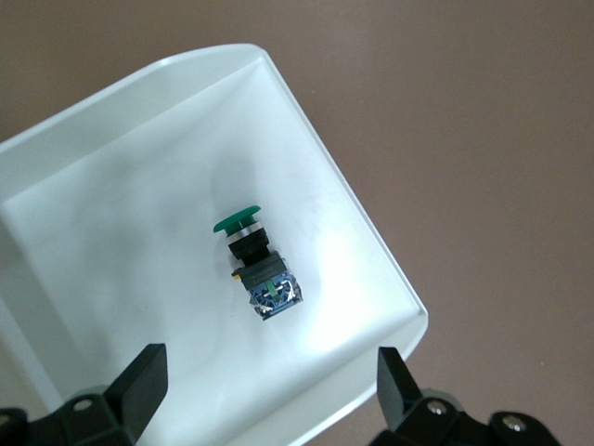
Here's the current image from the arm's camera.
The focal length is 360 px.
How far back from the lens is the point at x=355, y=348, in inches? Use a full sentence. The point at x=355, y=348 appears at a camera distance of 11.3 inches.
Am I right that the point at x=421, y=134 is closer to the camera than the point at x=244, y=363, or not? no
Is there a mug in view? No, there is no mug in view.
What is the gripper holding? Nothing, it's empty.
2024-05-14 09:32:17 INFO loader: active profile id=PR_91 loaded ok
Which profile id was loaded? PR_91
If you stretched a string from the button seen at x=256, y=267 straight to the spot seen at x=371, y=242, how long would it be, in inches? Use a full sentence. The actual distance between the button seen at x=256, y=267 and the spot seen at x=371, y=242 is close to 3.9 inches.
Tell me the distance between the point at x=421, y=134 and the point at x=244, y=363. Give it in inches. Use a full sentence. The distance separating the point at x=421, y=134 and the point at x=244, y=363 is roughly 10.8 inches.
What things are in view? A white plastic bin, a green-capped push button, black gripper fingers and a brown surface.
